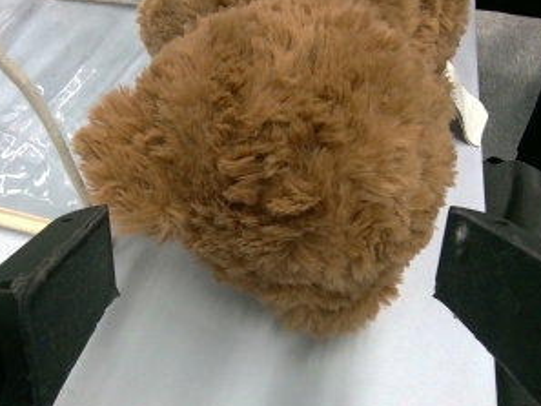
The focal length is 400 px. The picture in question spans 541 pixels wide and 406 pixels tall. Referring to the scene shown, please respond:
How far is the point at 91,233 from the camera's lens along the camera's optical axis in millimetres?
81

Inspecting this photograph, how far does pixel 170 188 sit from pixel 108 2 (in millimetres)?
309

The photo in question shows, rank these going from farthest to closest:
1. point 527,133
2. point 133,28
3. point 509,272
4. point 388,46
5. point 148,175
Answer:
point 527,133
point 133,28
point 148,175
point 388,46
point 509,272

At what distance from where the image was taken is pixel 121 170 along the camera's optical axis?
0.448 feet

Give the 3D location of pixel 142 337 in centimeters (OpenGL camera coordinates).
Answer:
(-6.3, -6.7, -19.1)

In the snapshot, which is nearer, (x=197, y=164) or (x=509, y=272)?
(x=509, y=272)

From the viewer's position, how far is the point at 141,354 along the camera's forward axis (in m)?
0.187

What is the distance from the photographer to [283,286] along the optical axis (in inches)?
5.84

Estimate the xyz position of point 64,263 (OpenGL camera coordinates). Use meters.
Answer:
(-0.038, -0.011, -0.070)

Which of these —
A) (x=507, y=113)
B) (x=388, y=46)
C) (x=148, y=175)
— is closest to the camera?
(x=388, y=46)

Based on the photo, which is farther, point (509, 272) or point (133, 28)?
point (133, 28)

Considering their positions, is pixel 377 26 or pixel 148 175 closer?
pixel 377 26

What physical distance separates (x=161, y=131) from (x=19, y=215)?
0.485 ft

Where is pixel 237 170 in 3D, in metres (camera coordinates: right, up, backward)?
(-0.010, 0.010, -0.123)

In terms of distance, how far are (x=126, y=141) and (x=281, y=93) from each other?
2.28 inches

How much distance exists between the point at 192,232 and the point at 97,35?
27.3 centimetres

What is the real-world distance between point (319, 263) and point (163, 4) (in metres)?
0.166

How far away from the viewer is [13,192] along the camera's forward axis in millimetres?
234

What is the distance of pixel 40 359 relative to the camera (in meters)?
0.062

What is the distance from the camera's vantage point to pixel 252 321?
0.200m

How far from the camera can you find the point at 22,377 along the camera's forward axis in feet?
0.199

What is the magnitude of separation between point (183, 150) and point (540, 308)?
103mm

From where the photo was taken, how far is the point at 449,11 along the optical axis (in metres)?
0.187
